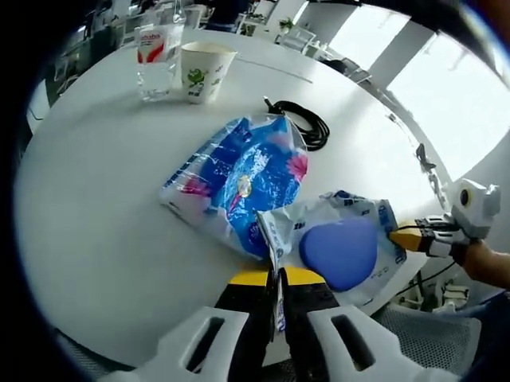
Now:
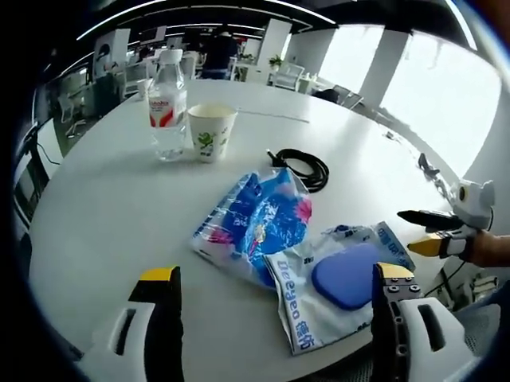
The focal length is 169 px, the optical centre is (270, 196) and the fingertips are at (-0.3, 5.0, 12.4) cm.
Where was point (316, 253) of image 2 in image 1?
[309, 219]
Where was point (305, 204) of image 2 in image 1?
[300, 161]
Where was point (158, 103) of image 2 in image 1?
[148, 37]
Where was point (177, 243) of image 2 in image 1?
[145, 195]
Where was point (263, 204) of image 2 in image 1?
[252, 152]
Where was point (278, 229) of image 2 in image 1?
[267, 184]
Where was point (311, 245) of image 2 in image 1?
[307, 208]
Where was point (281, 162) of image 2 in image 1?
[279, 111]
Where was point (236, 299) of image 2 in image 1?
[206, 265]
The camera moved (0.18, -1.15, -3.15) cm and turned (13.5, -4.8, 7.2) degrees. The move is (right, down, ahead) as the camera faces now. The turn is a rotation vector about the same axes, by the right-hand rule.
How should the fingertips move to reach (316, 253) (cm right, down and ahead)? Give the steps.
In image 1: (309, 219)
Lens distortion: too large to triangulate
Depth ≈ 17.6 cm
Right of the camera ≈ 5.1 cm
Down from the camera ≈ 6.4 cm
From the fingertips = (right, down, depth) - fingertips = (5.1, 6.4, 17.6) - (-0.3, 5.0, 12.4) = (5.4, 1.4, 5.2) cm
Would the fingertips close on that exact spot? no
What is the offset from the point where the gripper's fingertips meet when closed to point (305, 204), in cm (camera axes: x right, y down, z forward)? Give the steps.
In image 1: (300, 161)
Lens distortion: small
Corrected for the turn = (300, 161) rotated by (-13.5, 4.8, -7.2) degrees = (312, 197)
Parallax in x = 312 - 305 = 7 px, too small to triangulate
Depth ≈ 22.3 cm
Right of the camera ≈ 4.7 cm
Down from the camera ≈ 1.2 cm
From the fingertips = (right, down, depth) - fingertips = (4.7, 1.2, 22.3) - (-0.3, 5.0, 12.4) = (5.0, -3.8, 9.9) cm
Would the fingertips close on that exact spot? no
